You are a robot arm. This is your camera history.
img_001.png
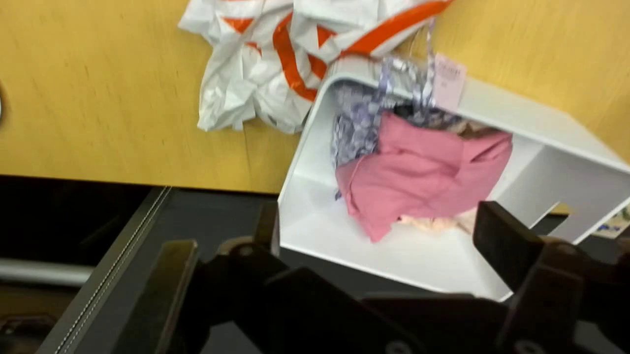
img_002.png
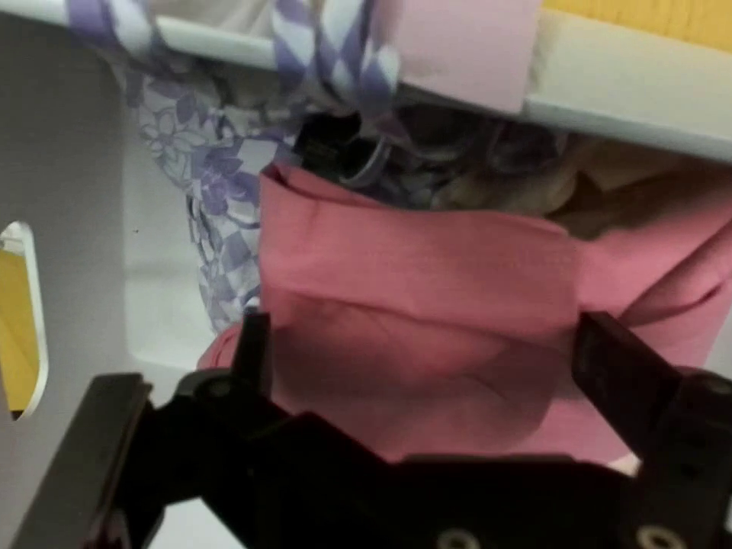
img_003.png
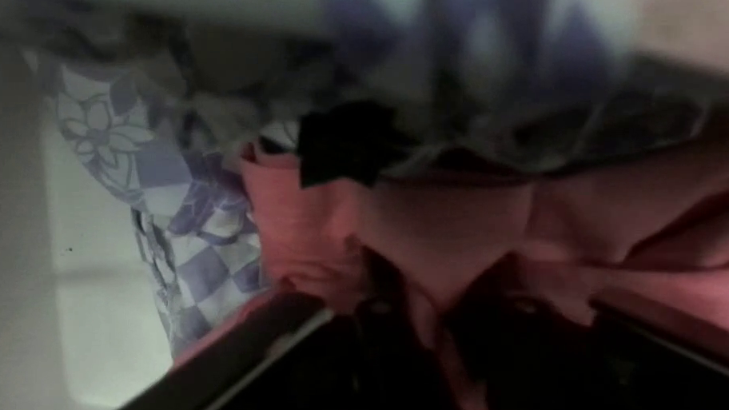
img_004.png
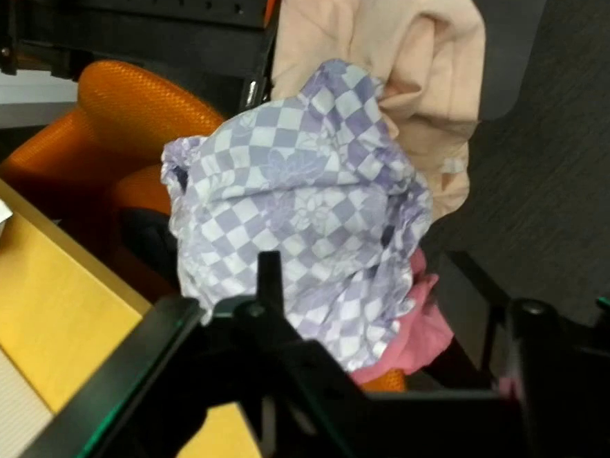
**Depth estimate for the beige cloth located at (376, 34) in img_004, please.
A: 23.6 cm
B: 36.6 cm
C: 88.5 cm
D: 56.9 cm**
B

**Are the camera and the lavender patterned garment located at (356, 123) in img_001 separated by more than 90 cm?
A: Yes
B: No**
B

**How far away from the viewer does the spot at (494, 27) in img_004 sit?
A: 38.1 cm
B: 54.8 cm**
A

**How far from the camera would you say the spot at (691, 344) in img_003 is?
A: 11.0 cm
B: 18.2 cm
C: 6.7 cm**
A

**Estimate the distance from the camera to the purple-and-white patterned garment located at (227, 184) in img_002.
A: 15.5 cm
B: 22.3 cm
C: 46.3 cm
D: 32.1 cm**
B

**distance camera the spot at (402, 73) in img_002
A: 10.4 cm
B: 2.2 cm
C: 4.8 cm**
A

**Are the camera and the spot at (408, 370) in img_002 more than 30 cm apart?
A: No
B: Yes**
A

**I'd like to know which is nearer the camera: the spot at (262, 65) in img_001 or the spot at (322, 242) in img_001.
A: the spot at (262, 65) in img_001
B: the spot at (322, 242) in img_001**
A

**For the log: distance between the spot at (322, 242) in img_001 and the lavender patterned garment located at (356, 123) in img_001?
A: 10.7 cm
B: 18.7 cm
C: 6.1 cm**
B

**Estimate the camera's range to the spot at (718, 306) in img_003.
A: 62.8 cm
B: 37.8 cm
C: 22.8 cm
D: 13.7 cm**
D

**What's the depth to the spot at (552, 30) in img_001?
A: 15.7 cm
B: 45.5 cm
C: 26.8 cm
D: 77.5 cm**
B

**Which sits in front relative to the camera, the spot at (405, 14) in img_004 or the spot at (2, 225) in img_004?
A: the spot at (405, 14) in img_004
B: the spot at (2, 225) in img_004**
A

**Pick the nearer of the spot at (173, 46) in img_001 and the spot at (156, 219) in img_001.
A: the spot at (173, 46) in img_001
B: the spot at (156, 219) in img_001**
A

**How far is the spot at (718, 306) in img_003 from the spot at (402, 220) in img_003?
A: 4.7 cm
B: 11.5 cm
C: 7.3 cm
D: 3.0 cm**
C

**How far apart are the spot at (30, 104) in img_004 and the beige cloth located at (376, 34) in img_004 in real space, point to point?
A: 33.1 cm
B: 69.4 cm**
B

